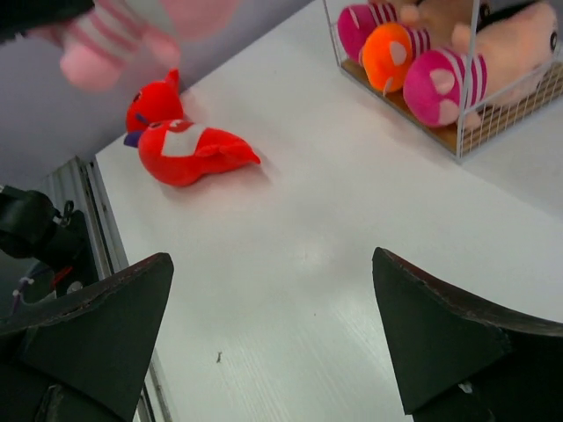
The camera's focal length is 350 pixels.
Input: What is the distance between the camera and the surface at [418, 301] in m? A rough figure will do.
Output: Depth: 0.10 metres.
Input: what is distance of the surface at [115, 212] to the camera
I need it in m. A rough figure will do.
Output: Roughly 0.62 metres from the viewpoint.
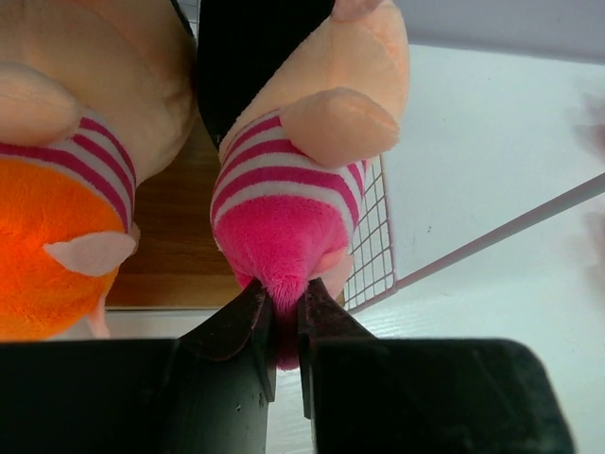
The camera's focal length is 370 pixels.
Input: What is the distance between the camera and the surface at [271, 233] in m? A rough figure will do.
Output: Depth: 0.12 metres.
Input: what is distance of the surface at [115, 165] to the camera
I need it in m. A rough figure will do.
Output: Roughly 0.14 metres from the viewpoint.
